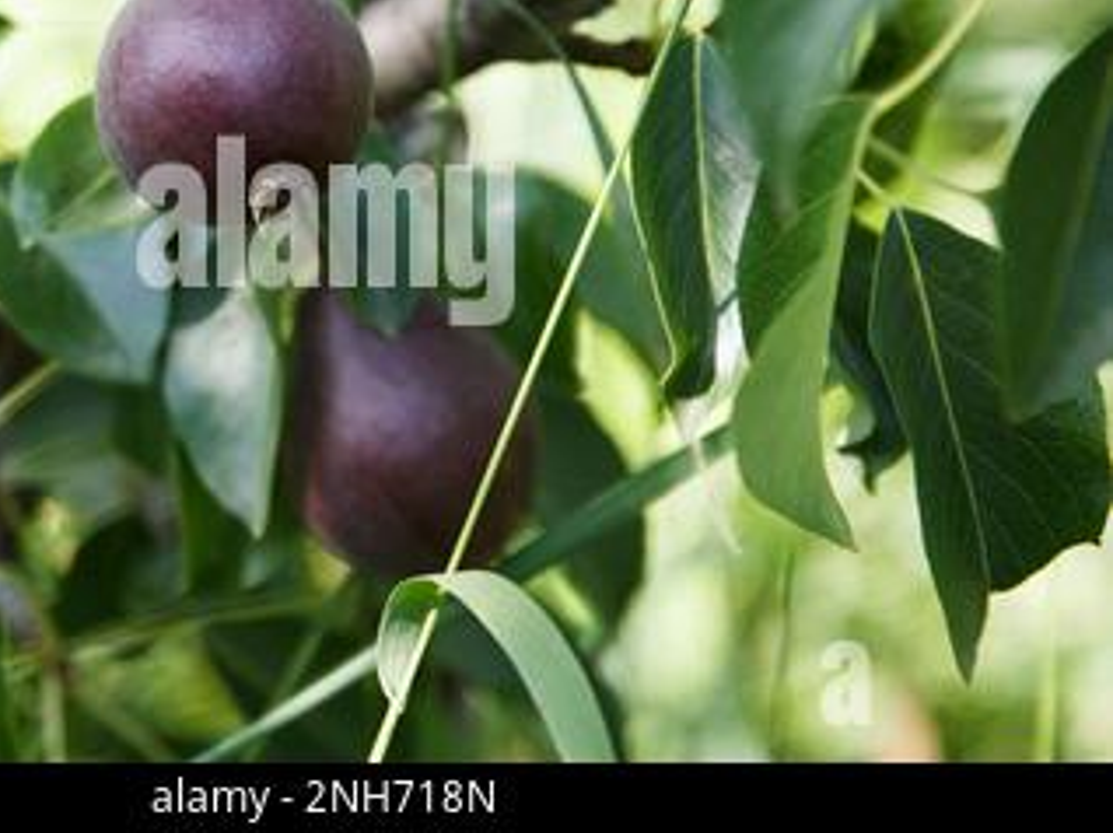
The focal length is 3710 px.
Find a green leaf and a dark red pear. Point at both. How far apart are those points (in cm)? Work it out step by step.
Green leaf: pixel (796, 327), depth ≈ 68.4 cm
Dark red pear: pixel (404, 439), depth ≈ 91.1 cm
Offset in the image plane ≈ 7.4 cm
Depth offset = 91.1 - 68.4 = 22.7 cm
Straight-line distance = √(offset in the image plane² + depth offset²) = √(7.4² + 22.7²) = 23.9 cm
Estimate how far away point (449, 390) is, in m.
0.914
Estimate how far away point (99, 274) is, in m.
0.914
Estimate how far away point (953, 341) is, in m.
0.745
